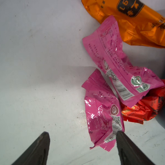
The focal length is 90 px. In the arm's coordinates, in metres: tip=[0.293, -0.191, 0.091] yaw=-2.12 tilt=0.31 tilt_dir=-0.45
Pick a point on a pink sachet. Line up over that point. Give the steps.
Pink sachet: pixel (119, 67)
Spot straight below the gripper: (78, 104)
Error right in the image ≈ 0.049 m
Error up in the image ≈ 0.064 m
Image right, in the arm's axes = (cos(yaw), sin(yaw)) = (cos(-2.12), sin(-2.12)) = (-0.522, -0.853)
Image up, in the arm's axes = (-sin(yaw), cos(yaw)) = (0.853, -0.522)
Move = error right × image right + error up × image up = 0.049 × (-0.522, -0.853) + 0.064 × (0.853, -0.522) = (0.029, -0.075) m
New position = tip + move = (0.293, -0.191) + (0.029, -0.075) = (0.322, -0.266) m
Distance to move = √(0.029² + (-0.075)²) = 0.080 m
Already lined up (within 0.02 m)? 0.080 ≥ 0.02, so no
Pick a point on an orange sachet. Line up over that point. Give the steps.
Orange sachet: pixel (136, 24)
Spot straight below the gripper: (78, 104)
Error right in the image ≈ 0.074 m
Error up in the image ≈ 0.115 m
Image right, in the arm's axes = (cos(yaw), sin(yaw)) = (cos(-2.12), sin(-2.12)) = (-0.522, -0.853)
Image up, in the arm's axes = (-sin(yaw), cos(yaw)) = (0.853, -0.522)
Move = error right × image right + error up × image up = 0.074 × (-0.522, -0.853) + 0.115 × (0.853, -0.522) = (0.059, -0.123) m
New position = tip + move = (0.293, -0.191) + (0.059, -0.123) = (0.352, -0.314) m
Distance to move = √(0.059² + (-0.123)²) = 0.136 m
Already lined up (within 0.02 m)? 0.136 ≥ 0.02, so no
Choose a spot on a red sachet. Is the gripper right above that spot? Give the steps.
Red sachet: pixel (143, 110)
Spot straight below the gripper: (78, 104)
Error right in the image ≈ 0.092 m
Error up in the image ≈ 0.008 m (as if seen from straight overhead; perspective puts the point's pixel below the landing spot)
Image right, in the arm's axes = (cos(yaw), sin(yaw)) = (cos(-2.12), sin(-2.12)) = (-0.522, -0.853)
Image up, in the arm's axes = (-sin(yaw), cos(yaw)) = (0.853, -0.522)
Move = error right × image right + error up × image up = 0.092 × (-0.522, -0.853) + 0.008 × (0.853, -0.522) = (-0.041, -0.083) m
New position = tip + move = (0.293, -0.191) + (-0.041, -0.083) = (0.252, -0.274) m
Distance to move = √((-0.041)² + (-0.083)²) = 0.093 m
Lined up (within 0.02 m)? 0.093 ≥ 0.02, so no
